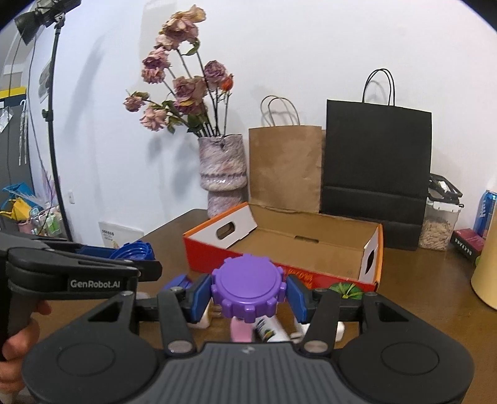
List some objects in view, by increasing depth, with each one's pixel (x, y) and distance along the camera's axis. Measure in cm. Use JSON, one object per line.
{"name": "pink plastic object", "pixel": [241, 332], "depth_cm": 25.5}
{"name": "clear plastic container", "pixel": [443, 208], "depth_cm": 38.1}
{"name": "dried pink flower", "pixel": [157, 58], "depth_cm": 38.3}
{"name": "dried pink flower", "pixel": [162, 40], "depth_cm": 38.9}
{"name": "dried pink flower", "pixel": [215, 71], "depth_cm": 41.0}
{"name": "black paper bag", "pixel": [376, 164], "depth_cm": 42.9}
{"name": "dried pink flower", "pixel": [190, 92], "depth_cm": 43.7}
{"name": "orange cardboard box", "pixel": [323, 251], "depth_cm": 47.0}
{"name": "dried pink flower", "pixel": [193, 109], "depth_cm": 47.2}
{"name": "dried pink flower", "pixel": [157, 75], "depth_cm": 49.2}
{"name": "dried pink flower", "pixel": [153, 120], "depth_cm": 49.3}
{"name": "dried pink flower", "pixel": [133, 103], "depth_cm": 55.2}
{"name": "brown paper bag", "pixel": [285, 164], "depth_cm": 55.7}
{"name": "marbled ceramic vase", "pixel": [223, 168], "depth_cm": 57.0}

